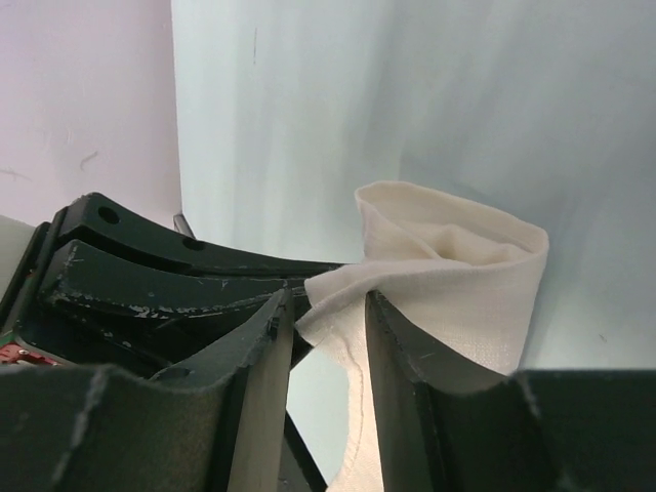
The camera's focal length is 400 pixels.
**Tell me if pixel (191, 206) is beyond 110 cm from the camera. Return a boolean.**
false

**What depth would a depth sensor at the camera report for pixel (460, 128)?**
16.4 cm

**Tell me how far into the scene pixel (377, 133) sits, measured from the camera.**
20.8 cm

**what is distance of pixel (198, 139) to the camera**
49.1 cm

**Find the real distance, not the image one, between pixel (191, 206) and pixel (460, 128).**
50.7 cm

**closer one? pixel (388, 84) / pixel (134, 231)**
pixel (134, 231)

